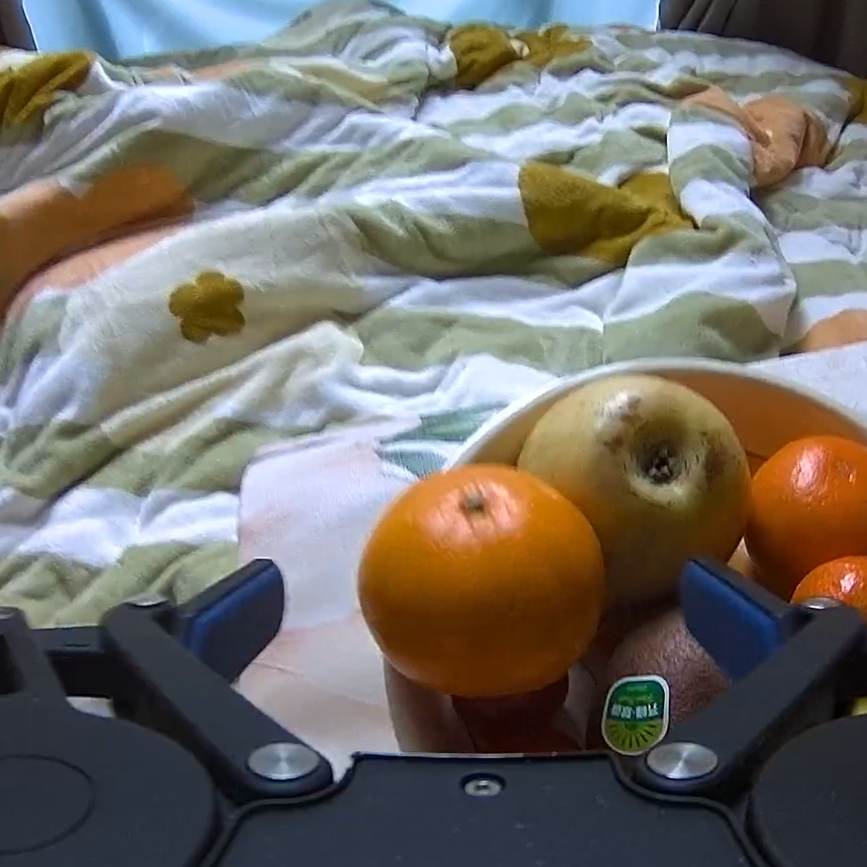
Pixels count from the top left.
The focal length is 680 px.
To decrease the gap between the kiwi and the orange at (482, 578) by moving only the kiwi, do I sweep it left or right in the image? Left.
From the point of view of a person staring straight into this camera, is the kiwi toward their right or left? Left.
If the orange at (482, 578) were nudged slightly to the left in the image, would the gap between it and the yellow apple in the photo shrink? No.
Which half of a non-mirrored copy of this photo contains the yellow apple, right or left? Right.
